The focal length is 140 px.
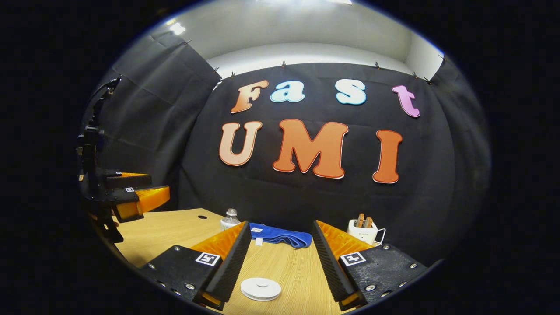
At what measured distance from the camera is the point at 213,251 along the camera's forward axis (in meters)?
0.076

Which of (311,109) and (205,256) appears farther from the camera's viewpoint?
(311,109)

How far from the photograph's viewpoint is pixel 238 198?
29.43 inches

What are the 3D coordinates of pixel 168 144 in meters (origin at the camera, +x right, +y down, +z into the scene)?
(-0.797, -0.132, 0.742)

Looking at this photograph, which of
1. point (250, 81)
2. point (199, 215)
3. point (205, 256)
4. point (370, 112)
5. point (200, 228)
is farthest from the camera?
point (250, 81)

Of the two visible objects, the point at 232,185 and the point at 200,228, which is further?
the point at 232,185

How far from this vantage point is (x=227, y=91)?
40.77 inches

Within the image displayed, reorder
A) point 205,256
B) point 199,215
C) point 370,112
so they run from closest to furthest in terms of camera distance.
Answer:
point 205,256
point 370,112
point 199,215

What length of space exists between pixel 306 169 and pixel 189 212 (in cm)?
77.3

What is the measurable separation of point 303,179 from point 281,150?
8.12 inches

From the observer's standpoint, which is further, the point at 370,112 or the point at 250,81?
the point at 250,81

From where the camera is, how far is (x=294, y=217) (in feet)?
2.157

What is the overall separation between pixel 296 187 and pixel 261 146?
0.318 meters

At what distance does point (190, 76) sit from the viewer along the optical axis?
834 millimetres

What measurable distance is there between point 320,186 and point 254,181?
13.63 inches

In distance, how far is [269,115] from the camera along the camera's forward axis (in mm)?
813

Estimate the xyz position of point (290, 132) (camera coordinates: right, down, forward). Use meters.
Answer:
(0.051, -0.169, 0.733)

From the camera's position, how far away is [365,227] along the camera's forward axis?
428 millimetres

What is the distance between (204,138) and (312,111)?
78.0 cm

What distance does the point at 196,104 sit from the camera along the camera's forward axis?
38.12 inches

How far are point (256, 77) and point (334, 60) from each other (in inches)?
29.19

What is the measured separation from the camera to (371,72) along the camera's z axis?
664 millimetres

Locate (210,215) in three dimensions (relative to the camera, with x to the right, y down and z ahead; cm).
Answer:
(-44.8, 39.4, 74.6)
